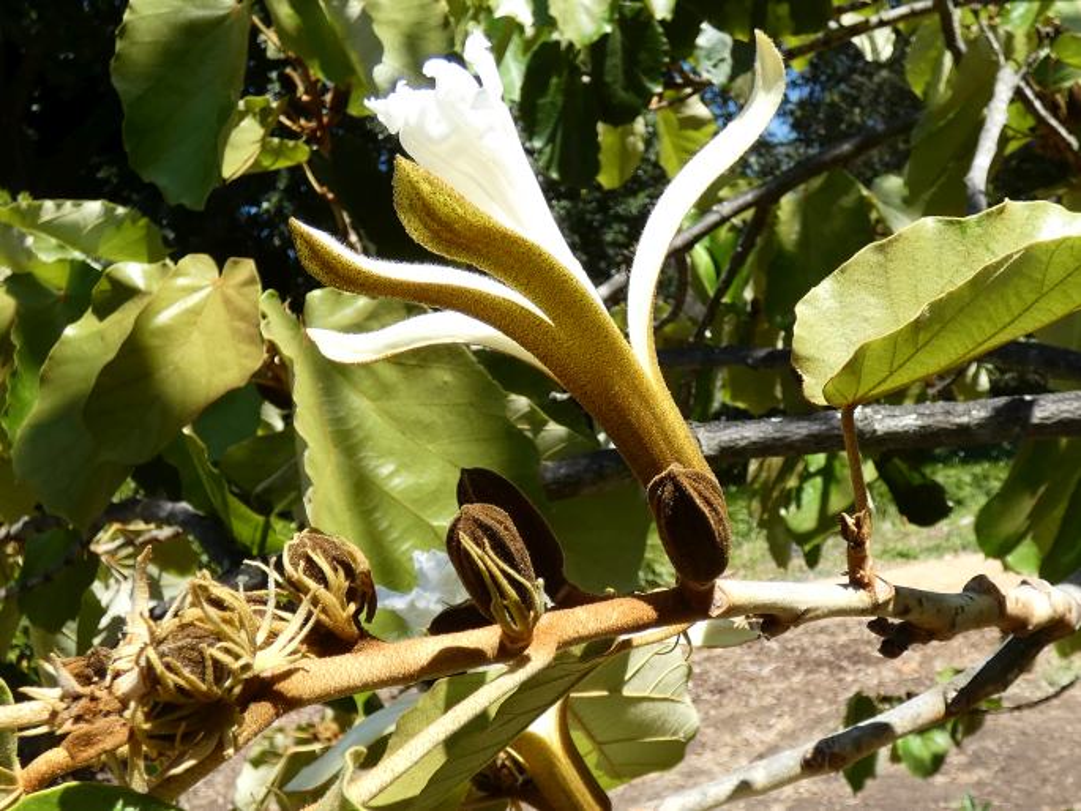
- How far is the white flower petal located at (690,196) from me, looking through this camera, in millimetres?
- 417 mm
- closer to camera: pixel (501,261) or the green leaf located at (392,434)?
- pixel (501,261)
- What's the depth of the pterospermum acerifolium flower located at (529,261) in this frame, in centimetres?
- 37.4 cm
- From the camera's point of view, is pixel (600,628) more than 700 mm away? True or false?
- false
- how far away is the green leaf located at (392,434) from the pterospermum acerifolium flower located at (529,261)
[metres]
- 0.242 m
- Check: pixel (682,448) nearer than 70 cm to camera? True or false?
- true
